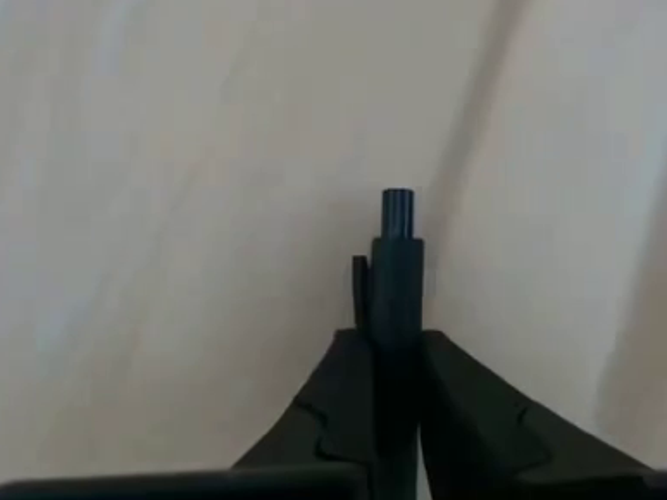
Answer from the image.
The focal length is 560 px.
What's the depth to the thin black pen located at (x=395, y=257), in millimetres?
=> 96 millimetres, roughly.
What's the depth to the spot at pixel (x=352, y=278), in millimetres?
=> 102 millimetres, roughly.
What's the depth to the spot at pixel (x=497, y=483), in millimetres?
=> 60 millimetres, roughly.
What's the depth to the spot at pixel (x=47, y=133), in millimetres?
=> 101 millimetres, roughly.
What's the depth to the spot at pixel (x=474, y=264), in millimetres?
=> 105 millimetres, roughly.
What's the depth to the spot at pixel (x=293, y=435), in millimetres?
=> 66 millimetres, roughly.
